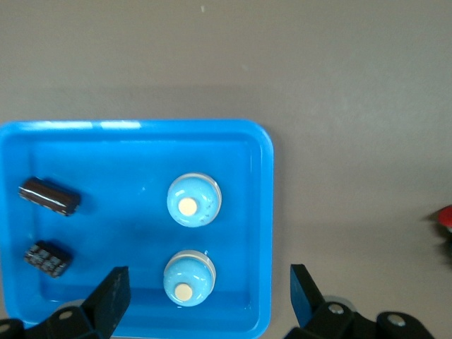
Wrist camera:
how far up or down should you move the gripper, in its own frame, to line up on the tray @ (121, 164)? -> 4.7 cm up
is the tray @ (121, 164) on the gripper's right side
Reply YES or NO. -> NO
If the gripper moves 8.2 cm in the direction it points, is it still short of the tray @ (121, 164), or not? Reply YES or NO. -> YES
